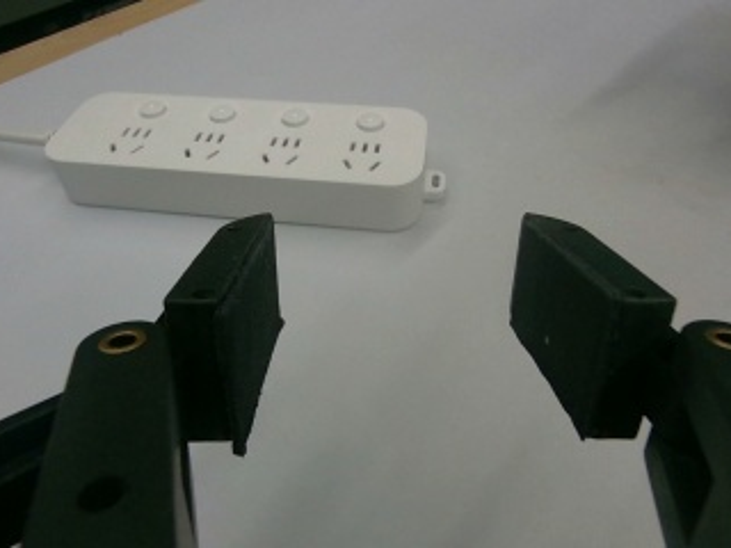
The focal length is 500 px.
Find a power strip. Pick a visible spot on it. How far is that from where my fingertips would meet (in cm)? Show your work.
Where the fingertips would meet: pixel (407, 283), depth ≈ 11.2 cm
Power strip: pixel (238, 160), depth ≈ 25.4 cm
Ahead = object depth - fingertip depth = 25.4 - 11.2 = 14.2 cm
Right of the fingertips ≈ -7.4 cm
Down from the fingertips ≈ -6.0 cm
Straight-line distance = sqrt(ahead^2 + right^2 + down^2) = sqrt(14.2^2 + (-7.4)^2 + (-6.0)^2) = 17.1 cm
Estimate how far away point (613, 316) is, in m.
0.078
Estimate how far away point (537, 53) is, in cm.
37.4
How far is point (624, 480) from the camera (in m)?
0.178
